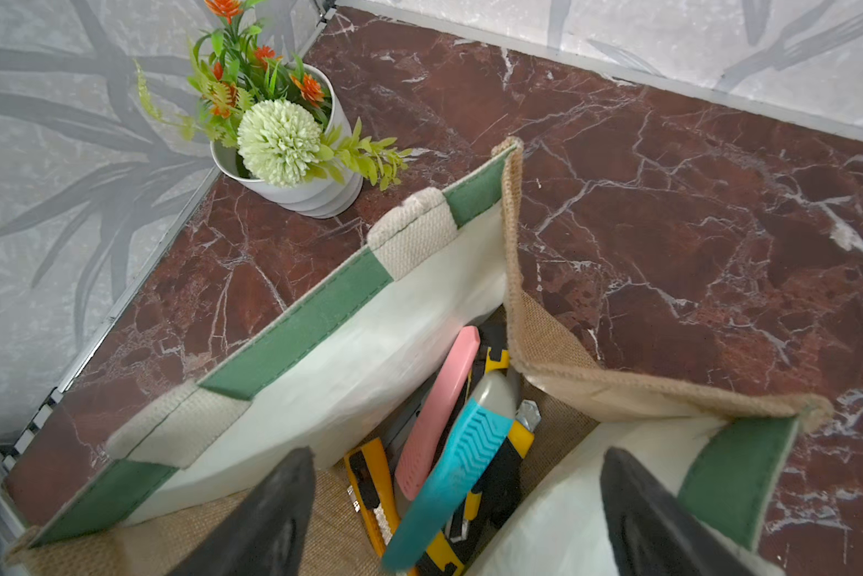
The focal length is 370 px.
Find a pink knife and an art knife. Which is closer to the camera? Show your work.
Pink knife: at (437, 411), depth ≈ 31.4 cm
Art knife: at (454, 469), depth ≈ 23.2 cm
Comparison: 23.2 < 31.4
Closer: art knife
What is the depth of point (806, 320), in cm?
32.4
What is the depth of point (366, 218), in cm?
43.8
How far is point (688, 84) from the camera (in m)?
0.431
